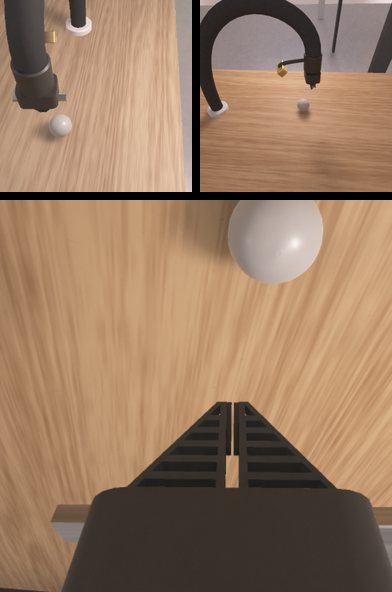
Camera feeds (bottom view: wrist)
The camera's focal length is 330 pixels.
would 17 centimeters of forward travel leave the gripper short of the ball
no
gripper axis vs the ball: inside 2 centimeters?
no
